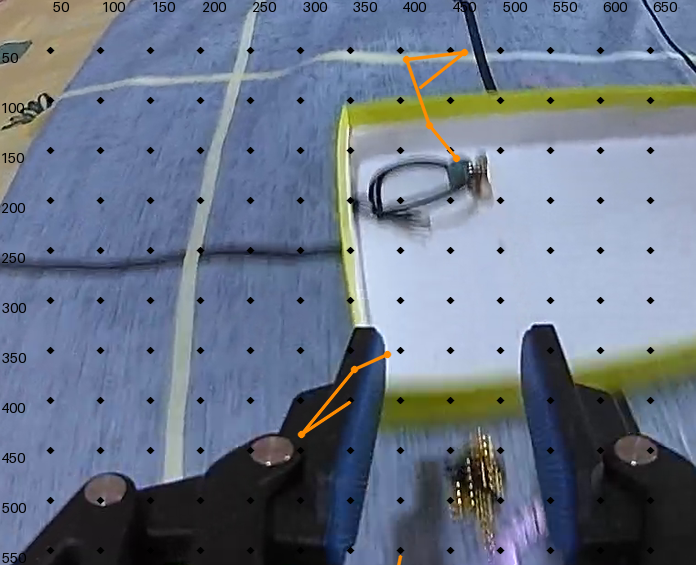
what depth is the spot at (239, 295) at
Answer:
about 0.234 meters
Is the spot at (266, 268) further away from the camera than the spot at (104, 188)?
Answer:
no
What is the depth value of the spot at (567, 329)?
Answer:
about 0.209 meters
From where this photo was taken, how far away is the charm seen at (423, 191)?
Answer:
about 0.262 meters
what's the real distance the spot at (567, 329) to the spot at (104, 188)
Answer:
about 0.239 meters
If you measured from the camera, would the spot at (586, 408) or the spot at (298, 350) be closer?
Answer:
the spot at (586, 408)
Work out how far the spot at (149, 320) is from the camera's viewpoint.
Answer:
about 0.228 meters
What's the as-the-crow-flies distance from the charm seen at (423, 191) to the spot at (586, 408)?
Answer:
about 0.186 meters
